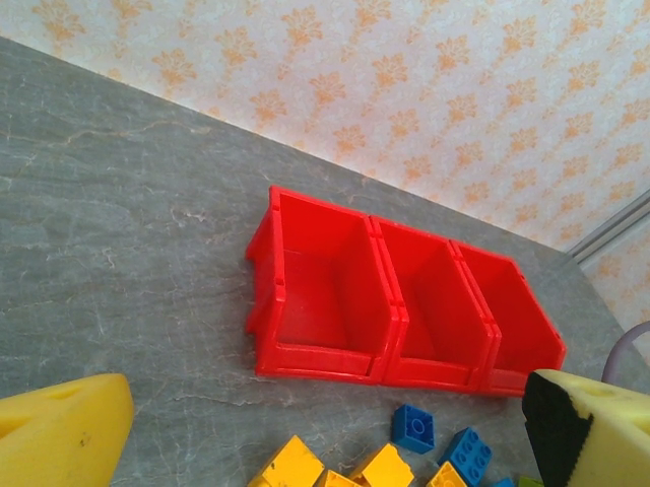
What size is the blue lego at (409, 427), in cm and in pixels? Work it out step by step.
Real size ≈ 3.8 cm
Edges: (393, 421), (433, 436)
Size in pixels = √((433 − 393)² + (436 − 421)²) = 43 px
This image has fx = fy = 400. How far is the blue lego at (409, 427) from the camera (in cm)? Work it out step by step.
Depth = focal length × real size ÷ size in pixels = 400 × 3.8 ÷ 43 = 35.3 cm
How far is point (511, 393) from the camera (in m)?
0.44
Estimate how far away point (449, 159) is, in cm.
71.6
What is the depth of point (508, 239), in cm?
78.5
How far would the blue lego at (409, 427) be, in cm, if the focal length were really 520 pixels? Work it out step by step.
Depth = focal length × real size ÷ size in pixels = 520 × 3.8 ÷ 43 = 46.0 cm
